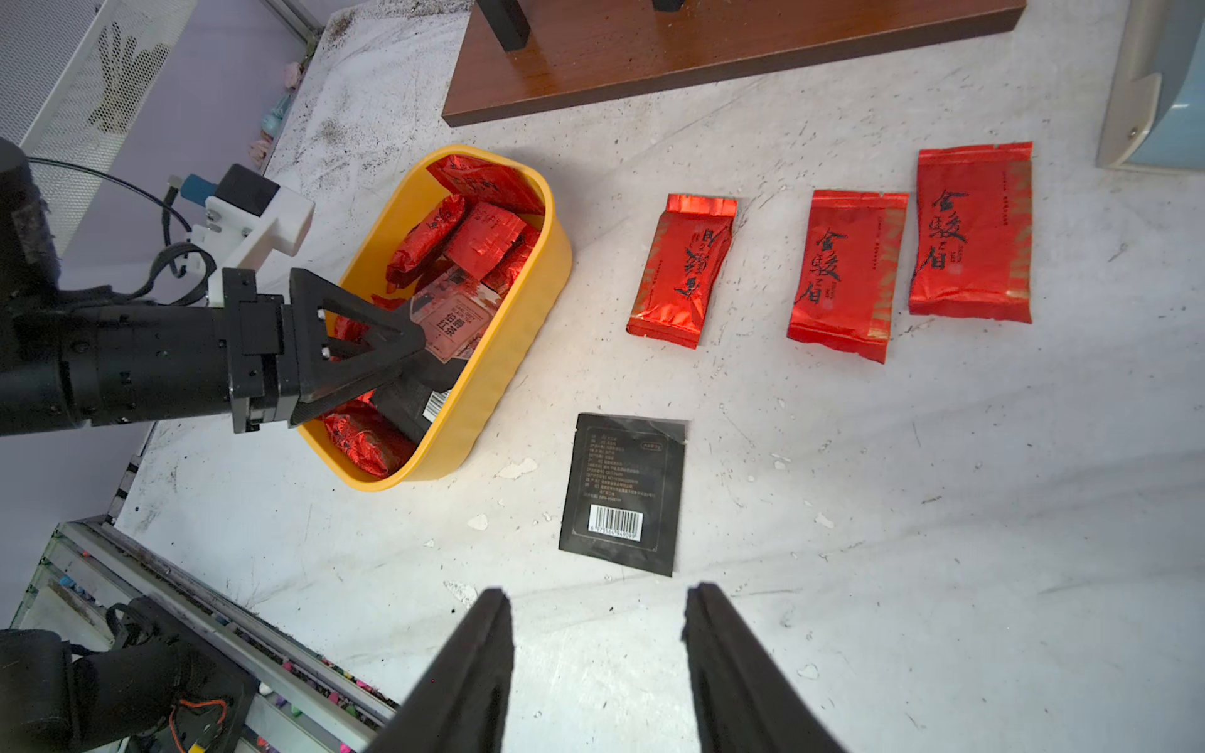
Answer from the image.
> Planning a pinch grasp: is the black square sachet narrower than the 13 cm finger gap? Write 1 for yes and 0 for no.
1
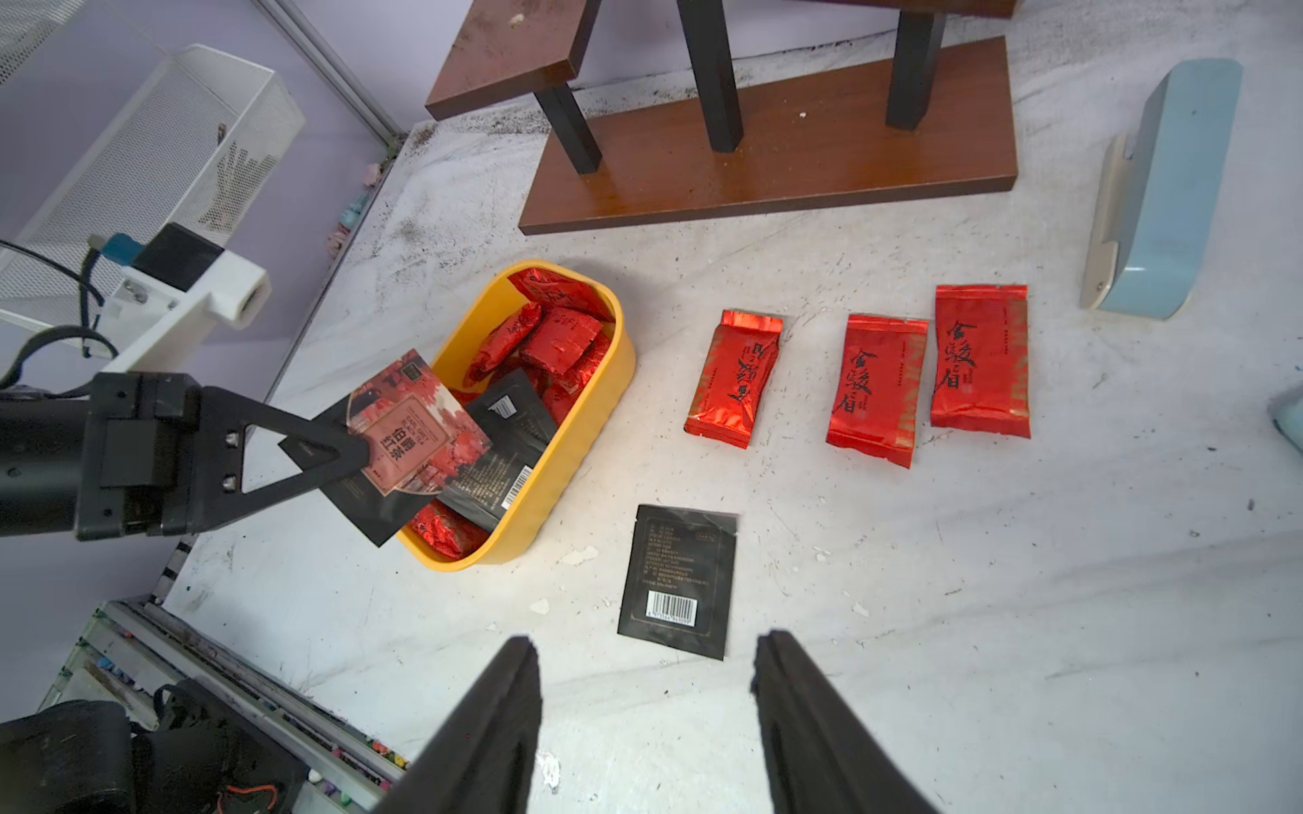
> Planning a pinch grasp: is the black tea bag at <681, 557> narrower than the 5 cm finger gap? Write 1 for yes and 0 for no.
0
